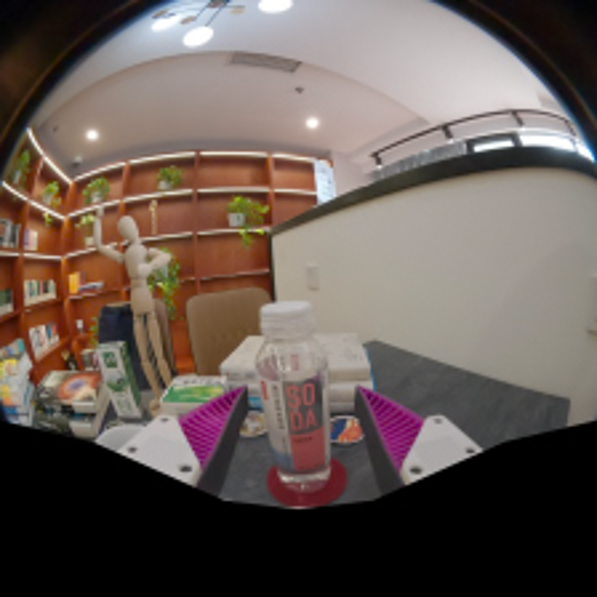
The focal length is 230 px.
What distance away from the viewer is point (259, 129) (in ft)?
5.925

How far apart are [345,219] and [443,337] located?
0.441 metres

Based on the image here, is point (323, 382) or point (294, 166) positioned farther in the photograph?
point (294, 166)

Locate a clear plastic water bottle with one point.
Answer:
(294, 390)

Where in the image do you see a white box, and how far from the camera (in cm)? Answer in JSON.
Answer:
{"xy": [243, 358], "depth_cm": 36.9}

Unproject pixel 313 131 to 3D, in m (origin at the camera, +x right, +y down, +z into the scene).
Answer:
(0.135, -1.699, 1.948)

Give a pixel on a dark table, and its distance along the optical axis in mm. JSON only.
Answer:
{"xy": [441, 387], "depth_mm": 334}

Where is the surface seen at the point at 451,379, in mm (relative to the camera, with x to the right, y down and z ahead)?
(288, 157, 351)

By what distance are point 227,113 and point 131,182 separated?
1210 mm

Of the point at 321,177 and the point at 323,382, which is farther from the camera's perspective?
the point at 321,177

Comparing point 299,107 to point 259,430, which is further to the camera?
point 299,107

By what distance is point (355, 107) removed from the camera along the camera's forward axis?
5.009 feet

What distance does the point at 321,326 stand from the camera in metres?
0.889

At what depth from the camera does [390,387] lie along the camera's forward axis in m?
0.374

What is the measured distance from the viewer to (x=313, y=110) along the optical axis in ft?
5.188

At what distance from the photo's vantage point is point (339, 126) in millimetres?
1851

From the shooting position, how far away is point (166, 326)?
0.838 metres

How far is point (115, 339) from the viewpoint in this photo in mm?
722

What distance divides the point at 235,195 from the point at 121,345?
221.6 centimetres

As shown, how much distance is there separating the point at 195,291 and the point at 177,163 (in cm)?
138.6
